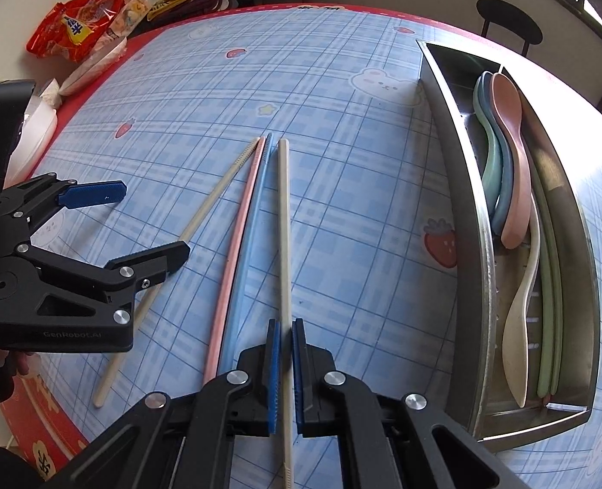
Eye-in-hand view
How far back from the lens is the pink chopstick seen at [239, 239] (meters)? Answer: roughly 0.150 meters
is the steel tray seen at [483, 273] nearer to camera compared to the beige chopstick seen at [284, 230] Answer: yes
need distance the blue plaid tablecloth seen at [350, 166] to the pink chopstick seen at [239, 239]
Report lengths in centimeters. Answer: roughly 8.4 centimeters
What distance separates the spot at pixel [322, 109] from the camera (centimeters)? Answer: roughly 18.9 centimeters
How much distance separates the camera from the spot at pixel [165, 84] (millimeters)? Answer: roughly 253 millimeters
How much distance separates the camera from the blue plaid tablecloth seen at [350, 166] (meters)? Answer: roughly 0.163 meters
